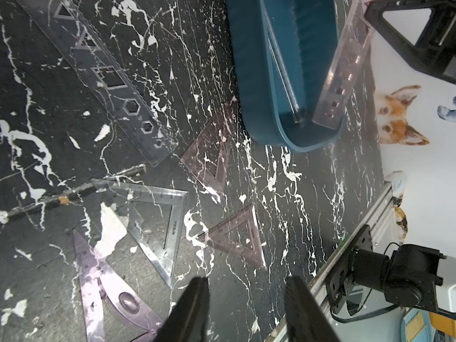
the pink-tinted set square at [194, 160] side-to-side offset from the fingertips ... 0.06 m to the left
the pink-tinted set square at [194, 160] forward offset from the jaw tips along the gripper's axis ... 0.16 m
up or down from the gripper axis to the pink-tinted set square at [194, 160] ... down
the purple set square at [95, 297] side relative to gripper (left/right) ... left
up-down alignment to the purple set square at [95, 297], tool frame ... 0.09 m down
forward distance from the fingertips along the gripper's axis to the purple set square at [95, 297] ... 0.06 m
